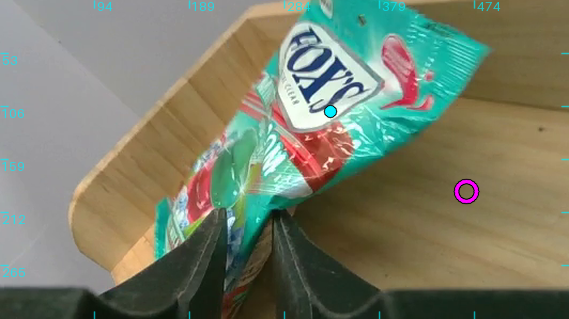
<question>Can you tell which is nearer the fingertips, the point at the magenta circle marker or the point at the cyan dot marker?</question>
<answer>the point at the cyan dot marker</answer>
